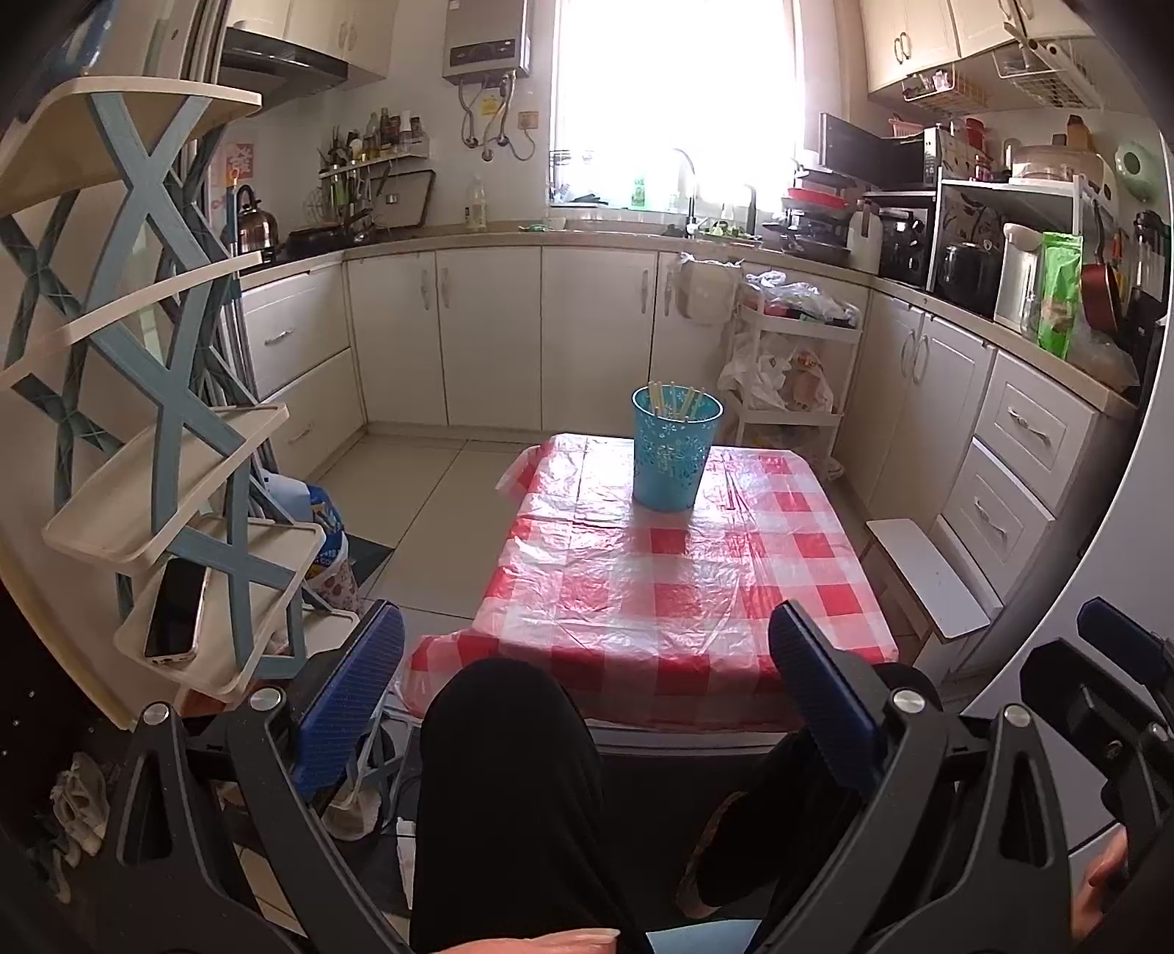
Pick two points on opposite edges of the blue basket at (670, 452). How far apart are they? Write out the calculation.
True size ≈ 10.6 cm
Edges: (634, 446), (707, 455)
Apparent size = √((707 − 634)² + (455 − 446)²) = 74 px
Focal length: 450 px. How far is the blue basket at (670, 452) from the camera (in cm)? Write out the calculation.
Depth = focal length × true size / apparent size = 450 × 10.6 / 74 = 64.5 cm
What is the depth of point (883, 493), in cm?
117.6
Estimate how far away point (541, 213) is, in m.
1.70
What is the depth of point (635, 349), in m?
1.46
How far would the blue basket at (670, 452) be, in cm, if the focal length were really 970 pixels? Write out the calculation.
Depth = focal length × true size / apparent size = 970 × 10.6 / 74 = 138.9 cm
